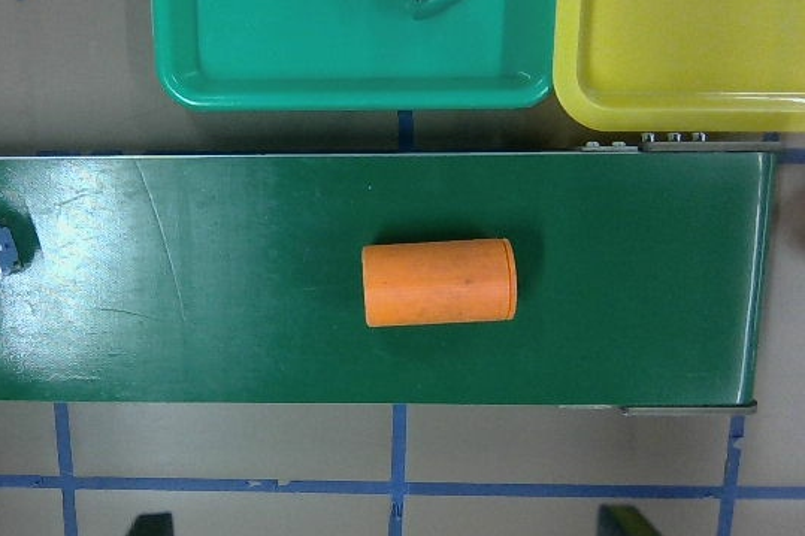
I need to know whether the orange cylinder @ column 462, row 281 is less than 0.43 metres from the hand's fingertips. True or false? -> True
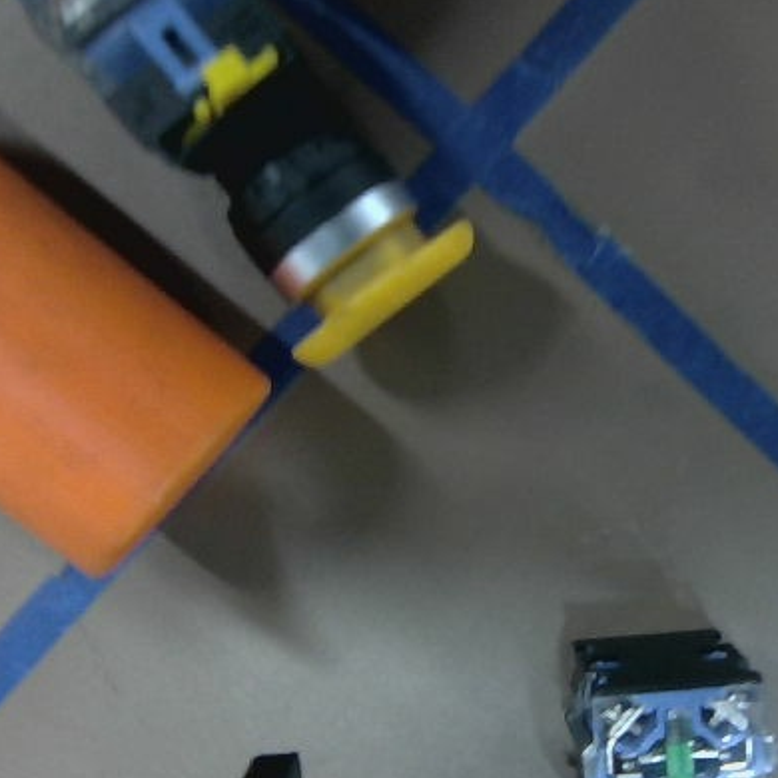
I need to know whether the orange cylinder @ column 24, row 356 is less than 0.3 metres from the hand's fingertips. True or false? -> True
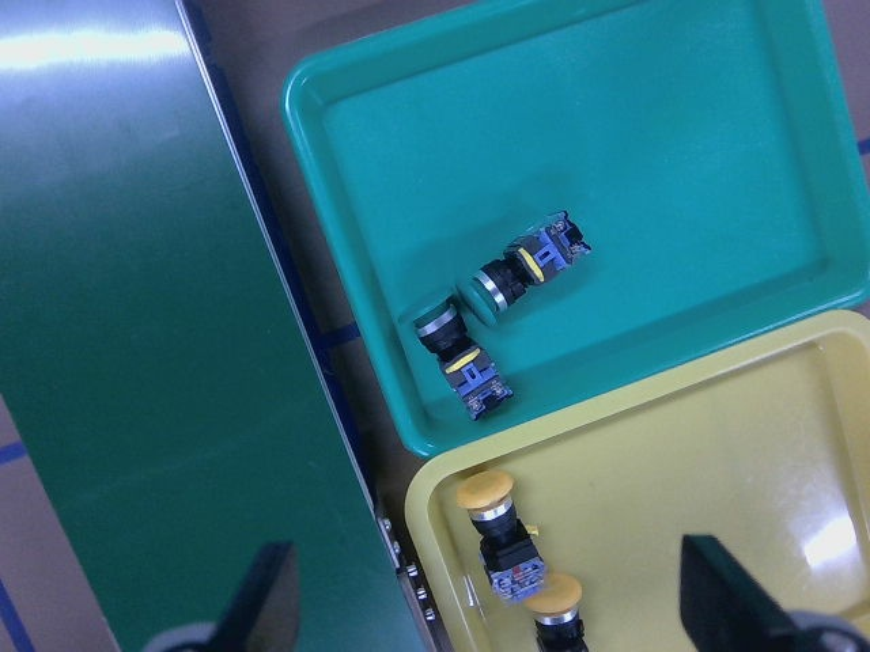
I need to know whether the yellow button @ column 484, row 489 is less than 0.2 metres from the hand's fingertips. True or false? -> False
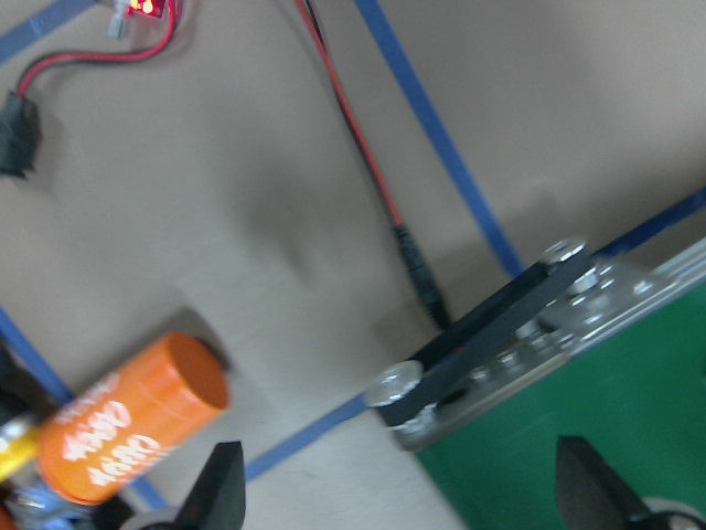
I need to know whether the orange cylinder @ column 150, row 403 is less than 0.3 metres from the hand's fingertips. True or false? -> True
